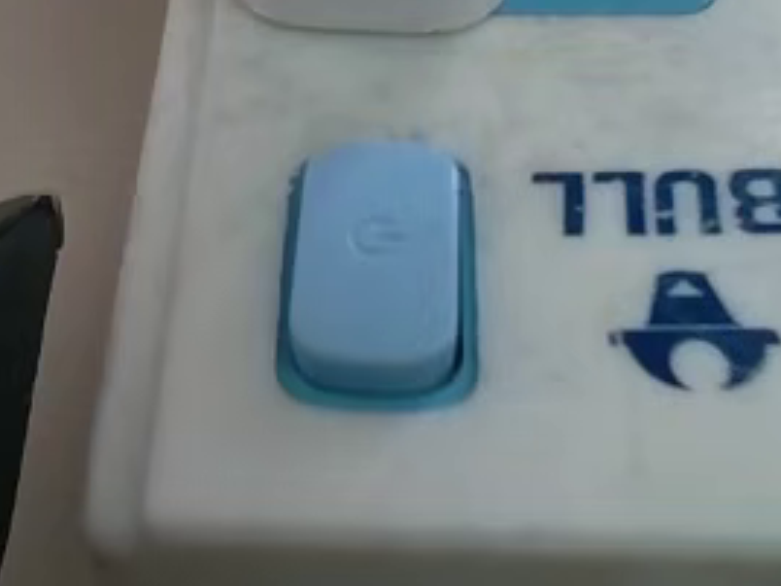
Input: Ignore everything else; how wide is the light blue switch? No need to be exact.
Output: 1 cm
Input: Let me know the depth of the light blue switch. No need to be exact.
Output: 7 cm
